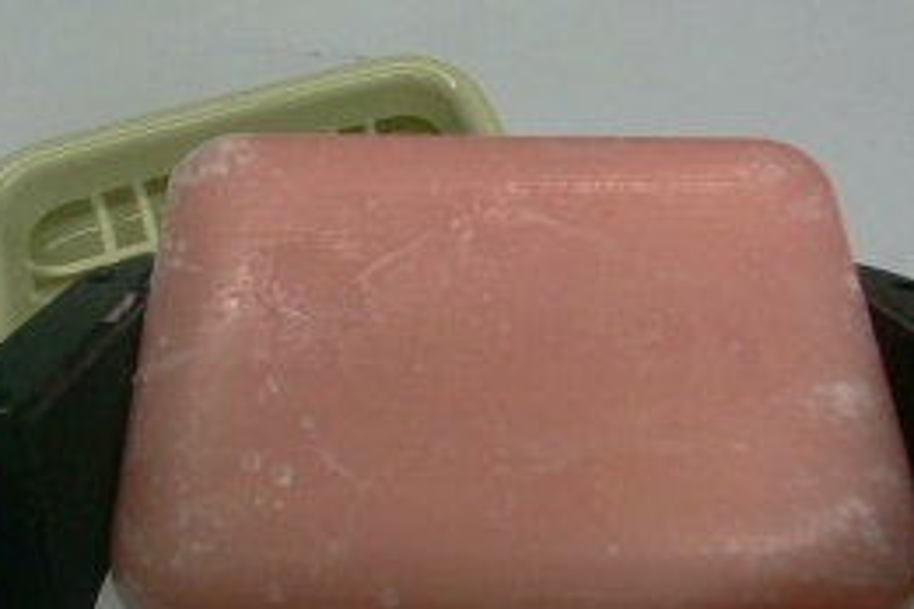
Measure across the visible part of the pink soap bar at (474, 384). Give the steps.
True span ≈ 7.1 cm
Endpoints: (139, 381), (885, 388)
Apparent span = sqrt((885 - 139)^2 + (388 - 381)^2) = 746 px
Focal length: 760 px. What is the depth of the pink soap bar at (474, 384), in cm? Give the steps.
Depth = focal length * true span / apparent span = 760 * 7.1 / 746 = 7.2 cm
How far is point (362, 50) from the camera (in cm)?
23.4
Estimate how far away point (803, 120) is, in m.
0.231
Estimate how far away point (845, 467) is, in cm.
6.8
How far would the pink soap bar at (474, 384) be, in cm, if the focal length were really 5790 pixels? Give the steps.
Depth = focal length * true span / apparent span = 5790 * 7.1 / 746 = 55.1 cm
